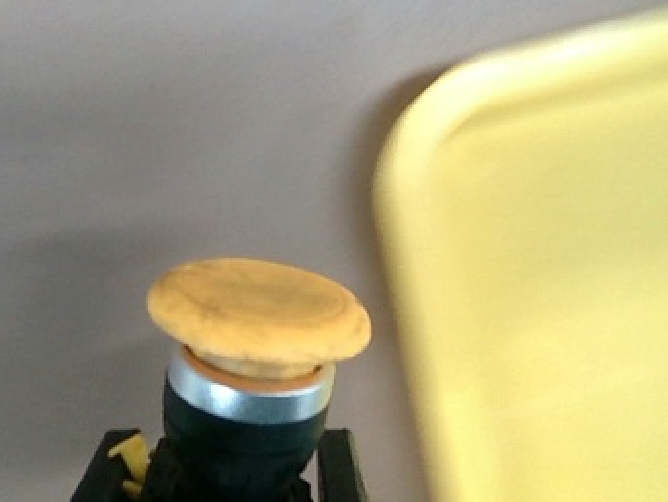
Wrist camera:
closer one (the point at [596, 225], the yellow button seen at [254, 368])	the yellow button seen at [254, 368]
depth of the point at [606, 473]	29.4 cm
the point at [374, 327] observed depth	26.3 cm
